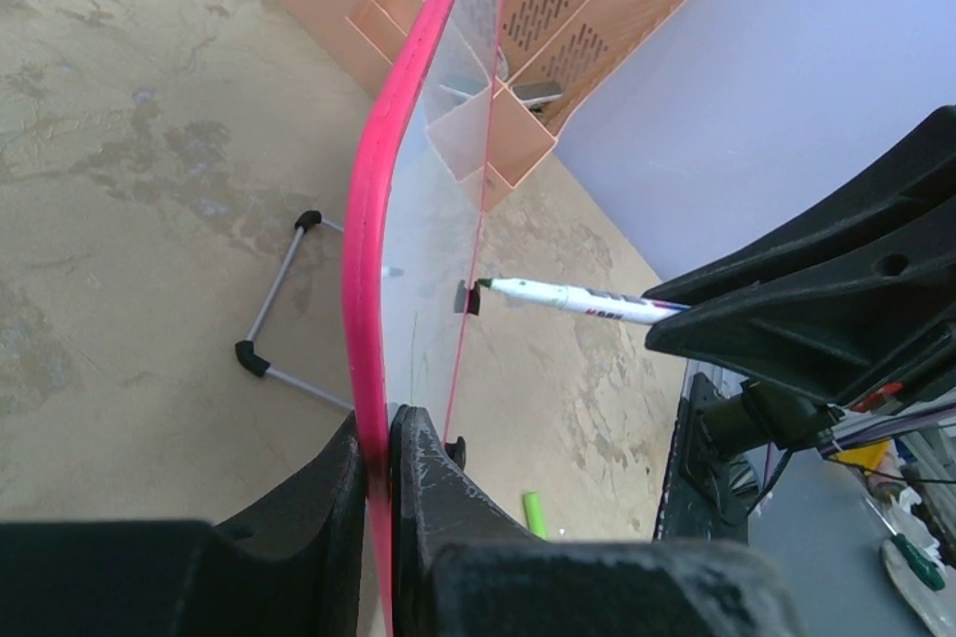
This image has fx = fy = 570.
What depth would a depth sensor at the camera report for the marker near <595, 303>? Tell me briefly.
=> Roughly 22 centimetres from the viewpoint.
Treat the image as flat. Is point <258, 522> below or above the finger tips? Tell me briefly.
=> Point <258, 522> appears below the finger tips in the image.
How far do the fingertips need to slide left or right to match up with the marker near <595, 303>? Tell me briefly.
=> Something like 8 centimetres to the right.
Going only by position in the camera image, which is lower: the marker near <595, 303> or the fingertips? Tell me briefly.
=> In the camera image, the fingertips appear lower than the marker near <595, 303>.
